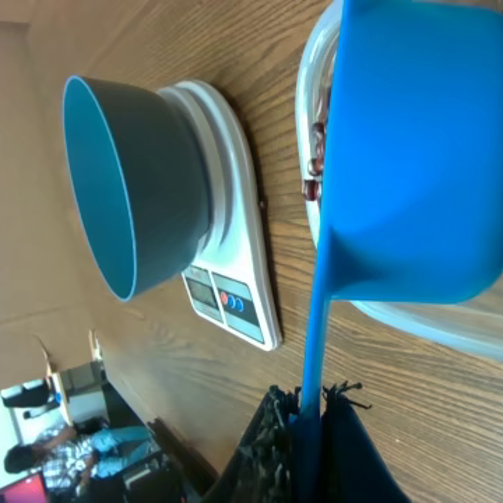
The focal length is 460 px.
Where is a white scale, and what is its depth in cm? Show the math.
Location: (225, 277)
Opposite edges: (194, 81), (236, 336)
Apparent size = sqrt((236 - 194)^2 + (336 - 81)^2) = 258 px
Actual size: about 21.8 cm
Distance from the camera = focal length * actual size / apparent size = 460 * 21.8 / 258 = 38.9 cm
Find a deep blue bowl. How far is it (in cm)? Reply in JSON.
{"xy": [132, 146], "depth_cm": 27.7}
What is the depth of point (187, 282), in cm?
46.7
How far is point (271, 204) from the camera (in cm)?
34.2
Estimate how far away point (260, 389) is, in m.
0.430
